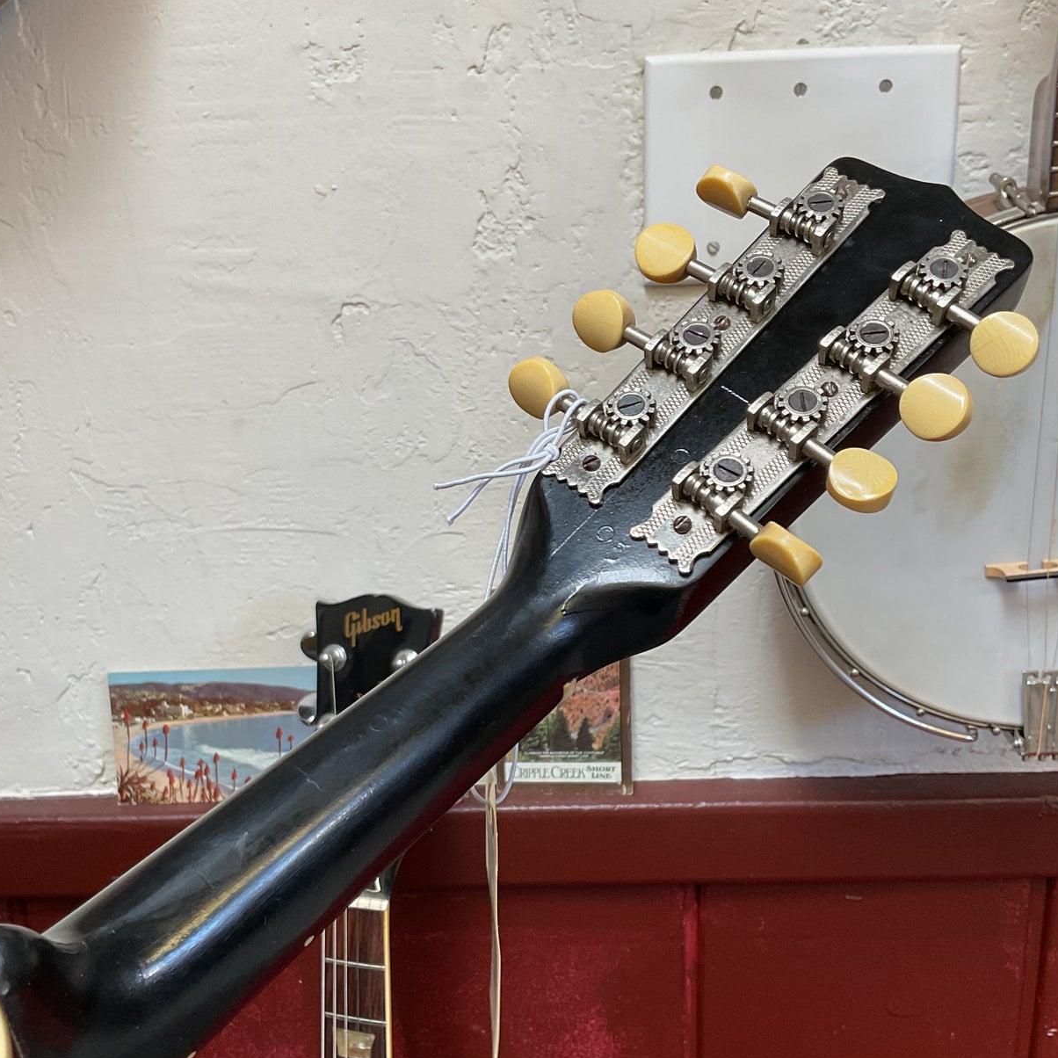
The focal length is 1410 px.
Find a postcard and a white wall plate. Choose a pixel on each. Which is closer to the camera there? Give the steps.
Postcard: pixel (202, 729), depth: about 75.4 cm
White wall plate: pixel (790, 126), depth: about 65.4 cm
Comparison: 65.4 < 75.4
Answer: white wall plate
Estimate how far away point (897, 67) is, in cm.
64.8
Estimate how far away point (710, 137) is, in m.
0.66
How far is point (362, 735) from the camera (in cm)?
41.7
